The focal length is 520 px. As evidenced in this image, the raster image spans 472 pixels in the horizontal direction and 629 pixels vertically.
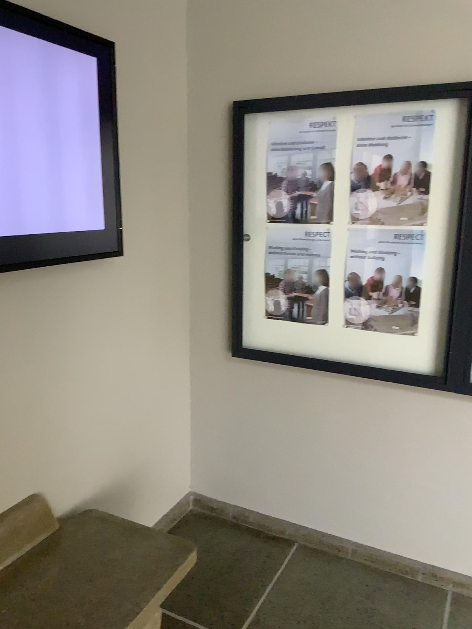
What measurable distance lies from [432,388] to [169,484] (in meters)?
1.36

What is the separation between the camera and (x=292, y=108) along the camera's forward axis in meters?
2.13

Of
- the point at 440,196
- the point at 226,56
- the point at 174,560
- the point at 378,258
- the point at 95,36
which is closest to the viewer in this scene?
the point at 174,560

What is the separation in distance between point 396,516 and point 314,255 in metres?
1.19

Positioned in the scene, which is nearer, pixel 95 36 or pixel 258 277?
pixel 95 36

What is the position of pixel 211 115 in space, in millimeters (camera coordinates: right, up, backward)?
(-105, 854, -2322)

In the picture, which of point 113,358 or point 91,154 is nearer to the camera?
point 91,154

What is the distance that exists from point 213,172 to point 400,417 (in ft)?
4.43

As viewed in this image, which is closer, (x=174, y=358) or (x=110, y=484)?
(x=110, y=484)

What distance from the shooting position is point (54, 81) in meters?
1.59

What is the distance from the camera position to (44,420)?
1812 millimetres

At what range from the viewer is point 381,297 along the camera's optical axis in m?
2.13

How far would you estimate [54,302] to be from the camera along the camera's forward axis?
180cm

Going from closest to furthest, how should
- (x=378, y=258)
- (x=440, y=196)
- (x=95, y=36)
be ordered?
(x=95, y=36) < (x=440, y=196) < (x=378, y=258)

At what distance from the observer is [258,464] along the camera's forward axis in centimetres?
255

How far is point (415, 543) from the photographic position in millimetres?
2260

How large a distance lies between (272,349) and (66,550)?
116 cm

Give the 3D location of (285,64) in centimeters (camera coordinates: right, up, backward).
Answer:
(20, 99, -212)

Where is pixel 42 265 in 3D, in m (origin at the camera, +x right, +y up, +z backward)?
(-0.62, 0.14, -1.69)

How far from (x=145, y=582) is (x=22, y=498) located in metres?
0.50

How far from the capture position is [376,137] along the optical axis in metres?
2.01

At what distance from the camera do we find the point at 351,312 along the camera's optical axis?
2195mm

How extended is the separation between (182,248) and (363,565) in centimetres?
164
